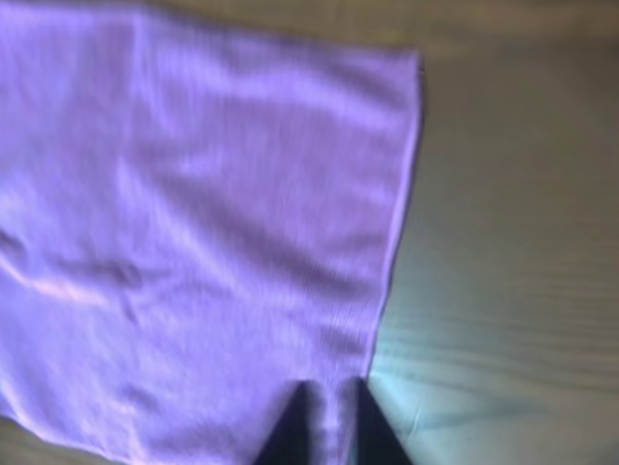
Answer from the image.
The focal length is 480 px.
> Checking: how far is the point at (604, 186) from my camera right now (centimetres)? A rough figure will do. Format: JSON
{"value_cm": 22}
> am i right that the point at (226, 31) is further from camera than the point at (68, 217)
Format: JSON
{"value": false}
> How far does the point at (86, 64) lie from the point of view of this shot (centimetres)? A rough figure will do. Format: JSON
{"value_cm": 29}
